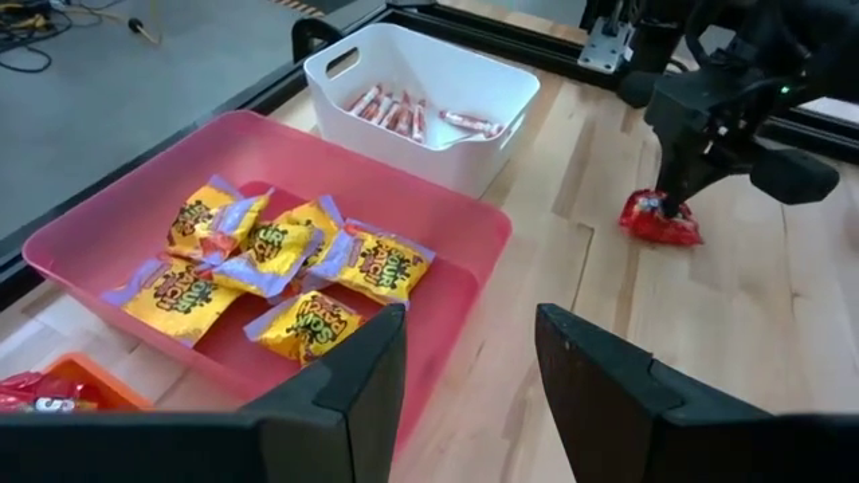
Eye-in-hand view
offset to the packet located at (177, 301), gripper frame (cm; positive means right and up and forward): [-18.6, -8.2, 16.8]
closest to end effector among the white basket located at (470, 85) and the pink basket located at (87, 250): pink basket
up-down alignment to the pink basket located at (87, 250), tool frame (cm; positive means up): -4.5
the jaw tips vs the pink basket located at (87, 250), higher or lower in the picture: lower
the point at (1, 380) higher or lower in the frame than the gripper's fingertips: lower
